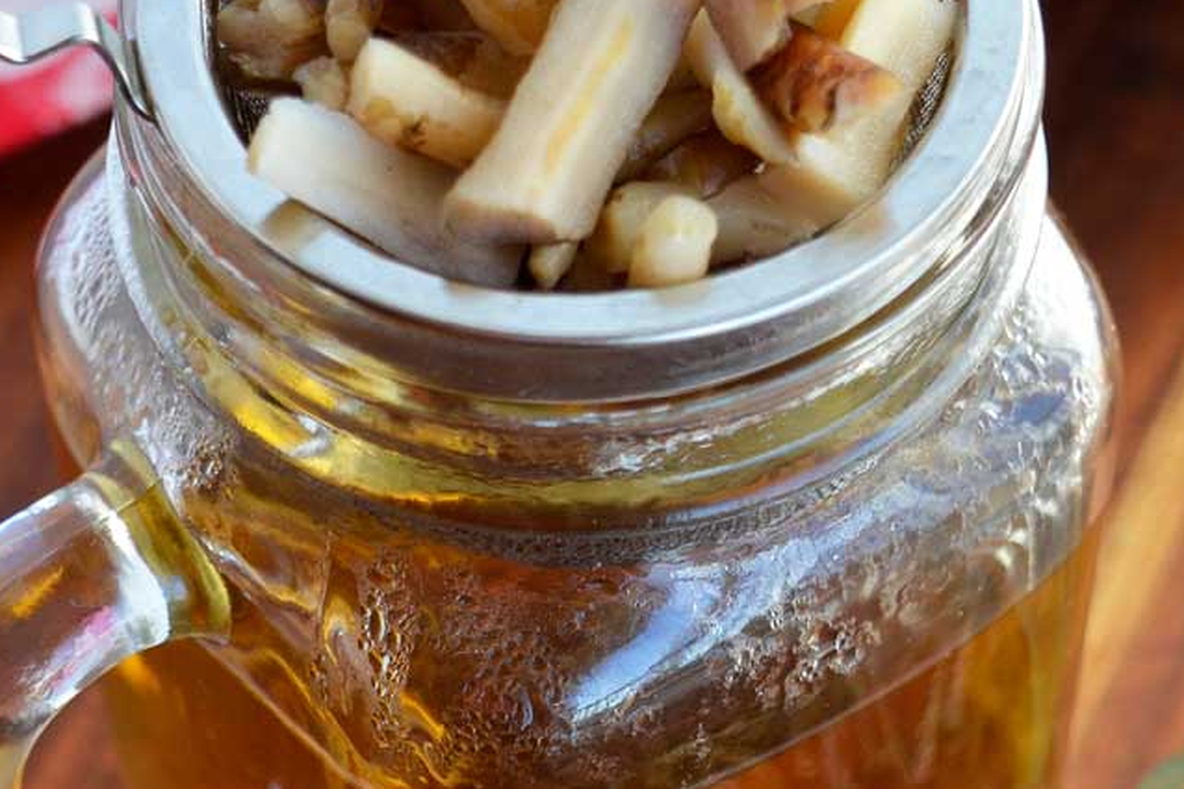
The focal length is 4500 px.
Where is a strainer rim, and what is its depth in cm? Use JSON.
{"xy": [557, 318], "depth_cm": 35.0}
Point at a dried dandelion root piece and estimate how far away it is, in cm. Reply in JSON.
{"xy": [589, 80], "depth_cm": 35.5}
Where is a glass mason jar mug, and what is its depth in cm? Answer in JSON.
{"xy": [524, 620], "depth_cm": 37.7}
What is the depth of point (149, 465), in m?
0.388
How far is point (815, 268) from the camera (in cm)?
35.6
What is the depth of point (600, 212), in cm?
35.9
